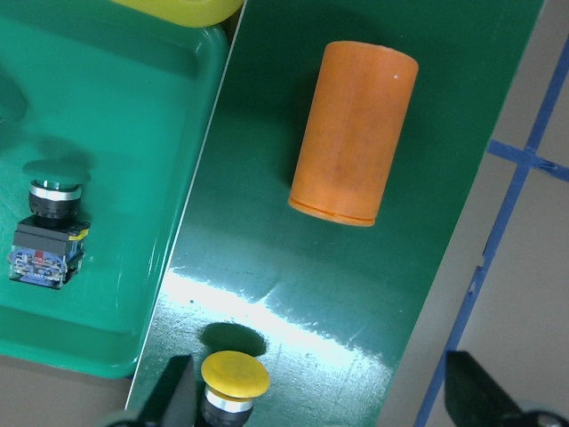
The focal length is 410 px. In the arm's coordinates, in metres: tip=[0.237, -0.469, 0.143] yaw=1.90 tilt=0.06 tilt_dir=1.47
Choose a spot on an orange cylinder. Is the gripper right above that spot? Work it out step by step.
Orange cylinder: at (366, 80)
Spot straight below the gripper: (299, 295)
Error right in the image ≈ 0.027 m
Error up in the image ≈ 0.111 m
Image right, in the arm's axes = (cos(yaw), sin(yaw)) = (cos(1.90), sin(1.90)) = (-0.323, 0.946)
Image up, in the arm's axes = (-sin(yaw), cos(yaw)) = (-0.946, -0.323)
Move = error right · image right + error up · image up = 0.027 · (-0.323, 0.946) + 0.111 · (-0.946, -0.323) = (-0.114, -0.010) m
Goal = tip + move = (0.237, -0.469) + (-0.114, -0.010) = (0.123, -0.479) m
Distance to move = √((-0.114)² + (-0.010)²) = 0.114 m
Lined up (within 0.02 m)? 0.114 ≥ 0.02, so no
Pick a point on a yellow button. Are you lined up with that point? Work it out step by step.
Yellow button: at (236, 374)
Spot straight below the gripper: (299, 295)
Error right in the image ≈ -0.037 m
Error up in the image ≈ -0.039 m
Image right, in the arm's axes = (cos(yaw), sin(yaw)) = (cos(1.90), sin(1.90)) = (-0.323, 0.946)
Image up, in the arm's axes = (-sin(yaw), cos(yaw)) = (-0.946, -0.323)
Move = error right · image right + error up · image up = -0.037 · (-0.323, 0.946) + (-0.039) · (-0.946, -0.323) = (0.049, -0.022) m
Goal = tip + move = (0.237, -0.469) + (0.049, -0.022) = (0.286, -0.491) m
Distance to move = √(0.049² + (-0.022)²) = 0.054 m
Lined up (within 0.02 m)? 0.054 ≥ 0.02, so no
